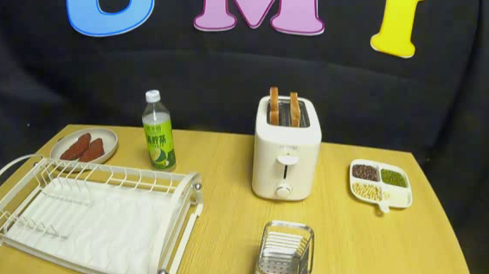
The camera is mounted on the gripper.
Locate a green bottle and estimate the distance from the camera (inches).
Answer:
<157, 132>, 22.6 in
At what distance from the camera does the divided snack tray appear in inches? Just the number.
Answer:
22.7
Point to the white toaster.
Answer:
<286, 151>
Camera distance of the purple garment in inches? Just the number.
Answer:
Not found
